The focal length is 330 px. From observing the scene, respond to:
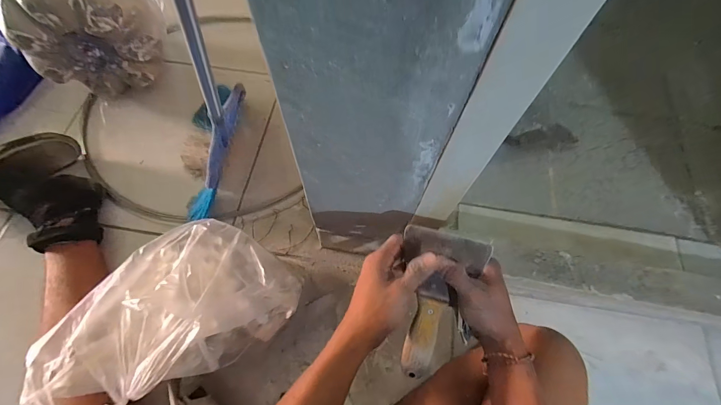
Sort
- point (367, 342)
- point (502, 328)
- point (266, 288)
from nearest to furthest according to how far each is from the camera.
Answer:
point (367, 342)
point (502, 328)
point (266, 288)

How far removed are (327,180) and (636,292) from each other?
0.533 m

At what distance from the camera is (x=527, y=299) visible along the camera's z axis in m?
0.552

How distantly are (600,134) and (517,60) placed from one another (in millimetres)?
684

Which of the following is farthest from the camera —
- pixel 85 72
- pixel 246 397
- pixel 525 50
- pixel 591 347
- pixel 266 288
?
pixel 85 72

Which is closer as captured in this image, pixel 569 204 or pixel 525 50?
pixel 525 50

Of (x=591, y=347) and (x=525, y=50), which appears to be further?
(x=591, y=347)

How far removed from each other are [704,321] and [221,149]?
0.833 m

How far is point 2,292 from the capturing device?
1.849ft

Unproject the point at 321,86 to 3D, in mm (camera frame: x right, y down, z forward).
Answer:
(-27, -80, 229)

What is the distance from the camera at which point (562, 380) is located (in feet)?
1.307

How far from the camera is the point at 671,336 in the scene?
52.8 cm

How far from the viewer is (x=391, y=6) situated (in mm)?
166

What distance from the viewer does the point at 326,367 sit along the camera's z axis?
0.970 feet

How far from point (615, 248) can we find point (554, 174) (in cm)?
17.3

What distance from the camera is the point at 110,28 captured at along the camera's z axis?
0.568 metres

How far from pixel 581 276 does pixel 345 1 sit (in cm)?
55.1

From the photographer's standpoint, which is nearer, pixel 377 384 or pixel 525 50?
pixel 525 50

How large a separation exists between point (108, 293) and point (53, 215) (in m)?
0.272

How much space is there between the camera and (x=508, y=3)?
15.6cm

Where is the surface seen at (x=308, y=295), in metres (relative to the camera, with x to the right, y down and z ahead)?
(-0.088, 0.156, 0.555)

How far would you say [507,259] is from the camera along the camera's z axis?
53.1 cm

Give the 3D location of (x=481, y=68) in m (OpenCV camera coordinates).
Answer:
(0.070, -0.077, 0.190)
